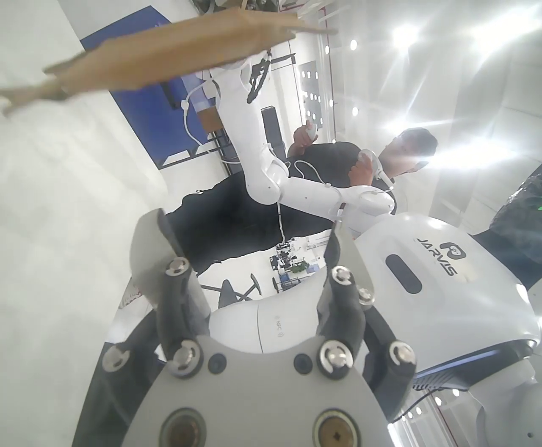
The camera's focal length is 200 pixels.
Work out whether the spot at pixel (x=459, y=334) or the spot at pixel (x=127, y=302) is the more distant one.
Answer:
The spot at pixel (x=127, y=302)
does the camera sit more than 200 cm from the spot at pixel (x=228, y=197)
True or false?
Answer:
False
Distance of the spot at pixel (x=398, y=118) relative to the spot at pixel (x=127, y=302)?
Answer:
602.7 cm
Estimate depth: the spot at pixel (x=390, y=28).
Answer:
386.1 cm
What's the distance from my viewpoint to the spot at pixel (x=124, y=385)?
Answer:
6.1 cm
